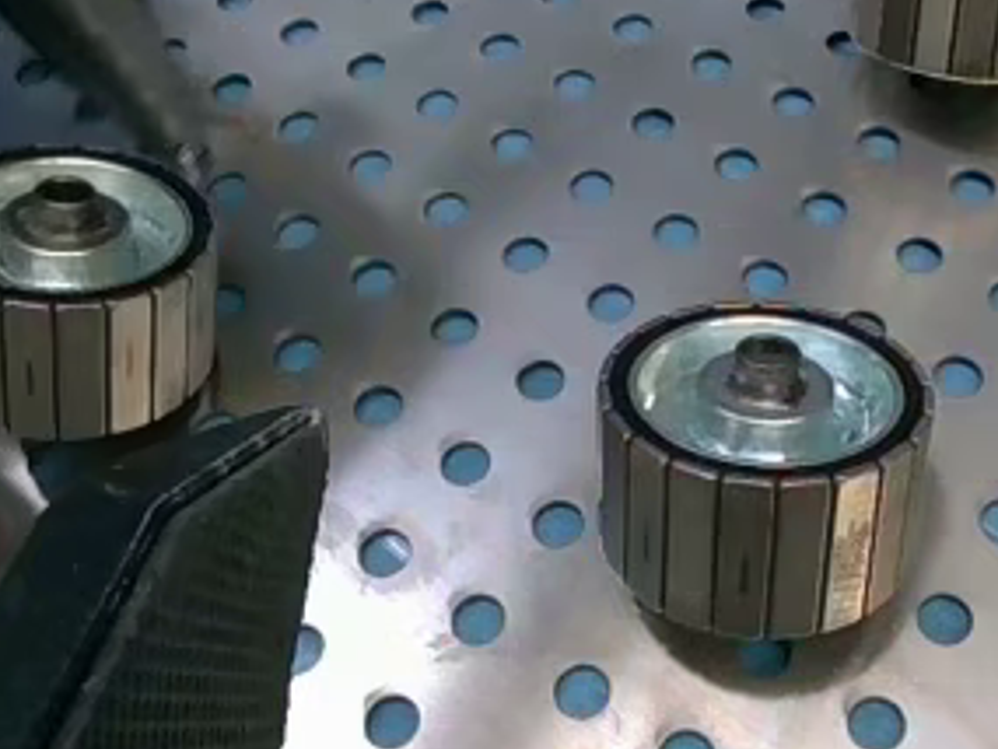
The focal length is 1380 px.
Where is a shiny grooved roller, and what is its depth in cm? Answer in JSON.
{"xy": [61, 320], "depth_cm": 15.4}
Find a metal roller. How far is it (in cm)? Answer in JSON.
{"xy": [761, 425], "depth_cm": 14.2}
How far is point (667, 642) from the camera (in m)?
0.158
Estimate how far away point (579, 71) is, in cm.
21.4
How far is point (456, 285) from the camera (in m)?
0.190
